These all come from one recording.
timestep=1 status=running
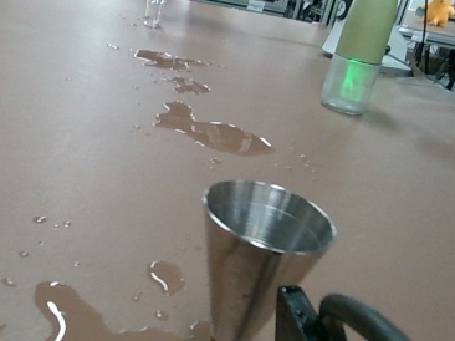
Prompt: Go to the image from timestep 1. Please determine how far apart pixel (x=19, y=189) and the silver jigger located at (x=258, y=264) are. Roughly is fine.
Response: Close to 260 millimetres.

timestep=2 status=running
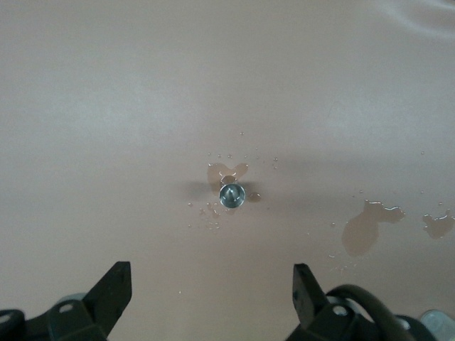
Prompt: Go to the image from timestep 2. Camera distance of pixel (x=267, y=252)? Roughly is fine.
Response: 649 millimetres or so.

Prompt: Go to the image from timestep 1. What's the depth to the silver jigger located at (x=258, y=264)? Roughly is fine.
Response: It's 161 millimetres away.

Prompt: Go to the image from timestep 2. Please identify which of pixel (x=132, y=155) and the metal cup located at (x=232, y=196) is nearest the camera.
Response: I'd say the metal cup located at (x=232, y=196).

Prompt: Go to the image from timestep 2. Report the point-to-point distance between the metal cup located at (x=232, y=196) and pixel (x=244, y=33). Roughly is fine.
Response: Roughly 343 millimetres.

